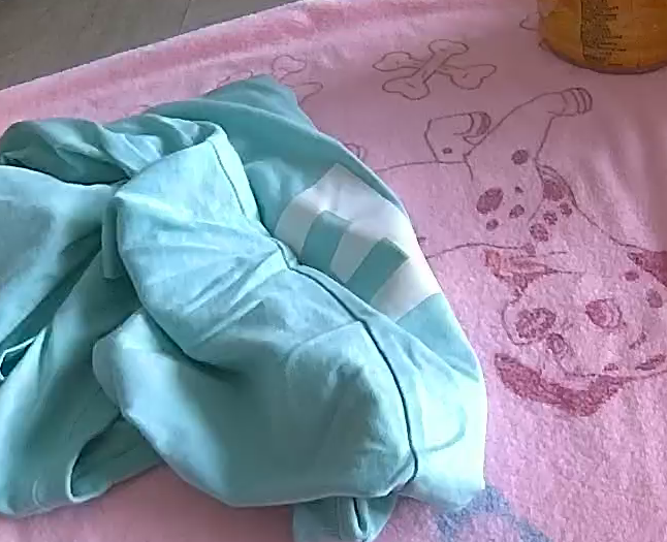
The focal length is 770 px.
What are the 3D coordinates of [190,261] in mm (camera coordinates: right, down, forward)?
(-54, -4, 291)

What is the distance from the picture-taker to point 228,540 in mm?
243

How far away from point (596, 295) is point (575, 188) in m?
0.065

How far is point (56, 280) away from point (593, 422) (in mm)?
218

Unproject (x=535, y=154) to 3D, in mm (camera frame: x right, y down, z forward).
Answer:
(97, -57, 356)

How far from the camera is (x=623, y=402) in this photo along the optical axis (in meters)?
0.250

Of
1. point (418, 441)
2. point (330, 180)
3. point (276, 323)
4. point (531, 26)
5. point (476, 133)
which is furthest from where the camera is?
point (531, 26)

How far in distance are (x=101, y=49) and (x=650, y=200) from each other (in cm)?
145.3

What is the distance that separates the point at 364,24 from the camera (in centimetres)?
48.2

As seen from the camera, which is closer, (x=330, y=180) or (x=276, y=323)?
(x=276, y=323)

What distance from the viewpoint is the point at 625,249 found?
0.301 meters

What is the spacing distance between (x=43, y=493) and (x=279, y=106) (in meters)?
0.211

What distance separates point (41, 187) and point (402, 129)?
7.13 inches

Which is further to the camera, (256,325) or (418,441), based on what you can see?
(256,325)

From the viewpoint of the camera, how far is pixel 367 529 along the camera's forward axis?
230mm

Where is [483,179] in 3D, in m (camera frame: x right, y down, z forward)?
(0.070, -0.043, 0.351)

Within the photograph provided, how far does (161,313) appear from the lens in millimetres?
280

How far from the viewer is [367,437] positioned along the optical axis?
0.228 metres

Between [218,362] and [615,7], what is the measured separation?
0.273 m

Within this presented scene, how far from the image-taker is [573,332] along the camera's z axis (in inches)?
10.88

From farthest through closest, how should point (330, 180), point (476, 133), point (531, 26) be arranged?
1. point (531, 26)
2. point (476, 133)
3. point (330, 180)

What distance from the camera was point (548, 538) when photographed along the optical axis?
22.1 centimetres

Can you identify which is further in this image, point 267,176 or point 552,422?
point 267,176
